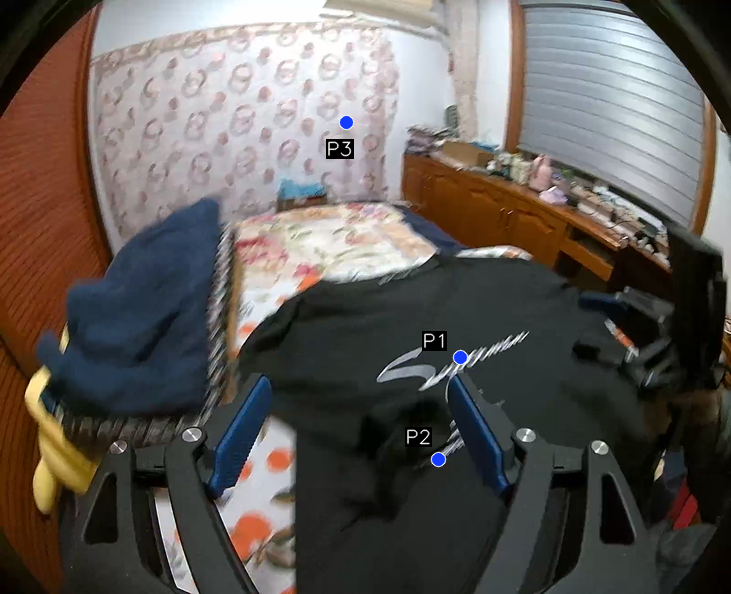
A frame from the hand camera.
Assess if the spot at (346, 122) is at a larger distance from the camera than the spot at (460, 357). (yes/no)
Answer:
Yes
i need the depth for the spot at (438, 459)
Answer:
0.195 m, roughly.
